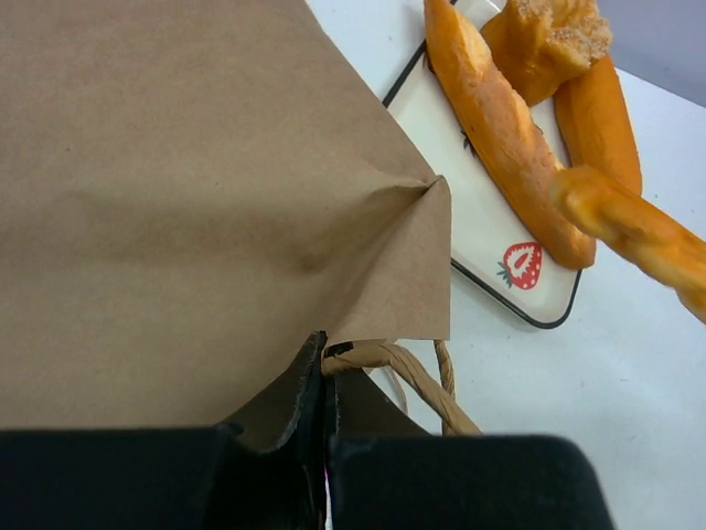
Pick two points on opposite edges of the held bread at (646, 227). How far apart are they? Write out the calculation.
Actual size ≈ 2.9 cm
Edges: (624, 257), (660, 211)
Size in pixels = √((660 - 624)² + (257 - 211)²) = 58 px
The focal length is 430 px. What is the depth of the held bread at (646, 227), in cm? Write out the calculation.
Distance = focal length × actual size / size in pixels = 430 × 2.9 / 58 = 21.5 cm
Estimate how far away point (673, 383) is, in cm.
48.8
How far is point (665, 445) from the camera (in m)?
0.459
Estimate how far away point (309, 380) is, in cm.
9.9
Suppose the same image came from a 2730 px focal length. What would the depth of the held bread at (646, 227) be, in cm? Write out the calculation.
Distance = focal length × actual size / size in pixels = 2730 × 2.9 / 58 = 136.5 cm
